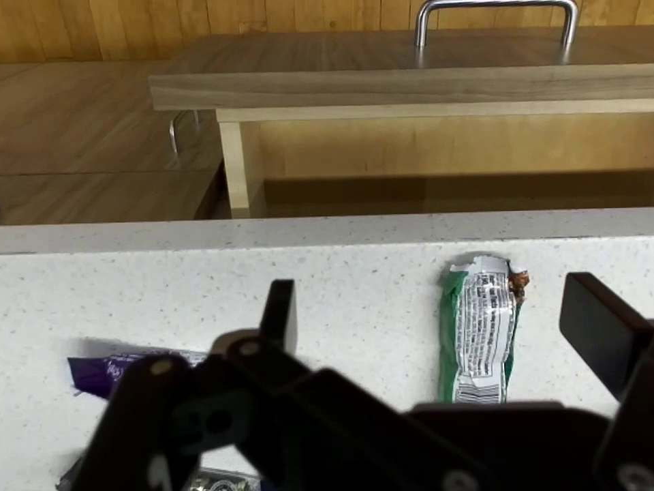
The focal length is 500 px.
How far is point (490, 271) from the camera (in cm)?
27.9
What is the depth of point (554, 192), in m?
0.436
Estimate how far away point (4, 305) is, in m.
0.295
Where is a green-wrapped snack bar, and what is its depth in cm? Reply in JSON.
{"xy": [481, 328], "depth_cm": 28.1}
